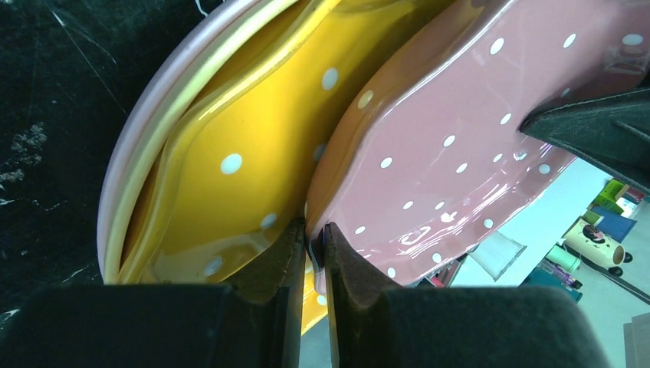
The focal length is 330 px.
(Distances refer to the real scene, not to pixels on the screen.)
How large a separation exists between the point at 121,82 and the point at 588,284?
10.529ft

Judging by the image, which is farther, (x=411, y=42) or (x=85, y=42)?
(x=411, y=42)

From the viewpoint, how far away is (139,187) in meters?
0.084

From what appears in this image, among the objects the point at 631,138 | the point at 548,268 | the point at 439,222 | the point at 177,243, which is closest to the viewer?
the point at 177,243

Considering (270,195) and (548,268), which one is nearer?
(270,195)

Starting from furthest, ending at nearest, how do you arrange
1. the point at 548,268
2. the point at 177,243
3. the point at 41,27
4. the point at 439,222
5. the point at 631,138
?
1. the point at 548,268
2. the point at 439,222
3. the point at 631,138
4. the point at 177,243
5. the point at 41,27

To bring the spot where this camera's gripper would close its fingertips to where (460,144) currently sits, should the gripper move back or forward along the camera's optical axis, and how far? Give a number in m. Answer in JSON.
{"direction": "forward", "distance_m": 0.024}

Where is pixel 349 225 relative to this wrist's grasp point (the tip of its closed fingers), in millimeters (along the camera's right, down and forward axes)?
(18, 1, 16)

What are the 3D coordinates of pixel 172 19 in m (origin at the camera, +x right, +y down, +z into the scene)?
(-0.045, -0.051, 0.100)

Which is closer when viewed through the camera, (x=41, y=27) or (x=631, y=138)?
(x=41, y=27)

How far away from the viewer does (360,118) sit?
0.373 ft

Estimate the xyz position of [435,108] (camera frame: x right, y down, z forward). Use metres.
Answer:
(0.050, -0.034, 0.141)

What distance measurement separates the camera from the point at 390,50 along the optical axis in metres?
0.124

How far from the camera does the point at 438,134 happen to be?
15.5 centimetres

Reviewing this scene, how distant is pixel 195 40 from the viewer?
77 mm

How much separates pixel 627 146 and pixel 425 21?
0.419 ft

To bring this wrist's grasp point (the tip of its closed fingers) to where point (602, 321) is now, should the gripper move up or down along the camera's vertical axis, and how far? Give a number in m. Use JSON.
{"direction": "down", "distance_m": 0.932}

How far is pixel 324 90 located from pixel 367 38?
0.89 inches

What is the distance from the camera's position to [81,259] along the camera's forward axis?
128 mm

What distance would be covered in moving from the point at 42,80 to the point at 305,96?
73mm

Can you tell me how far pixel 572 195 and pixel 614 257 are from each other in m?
0.528

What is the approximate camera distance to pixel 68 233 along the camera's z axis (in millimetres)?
118

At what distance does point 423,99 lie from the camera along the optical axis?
0.436 ft

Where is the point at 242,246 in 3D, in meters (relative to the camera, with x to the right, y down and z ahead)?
(-0.031, 0.024, 0.133)

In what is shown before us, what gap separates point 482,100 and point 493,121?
0.074 ft

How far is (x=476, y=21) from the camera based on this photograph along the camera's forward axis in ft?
0.345

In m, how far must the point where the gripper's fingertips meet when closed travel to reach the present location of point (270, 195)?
0.031
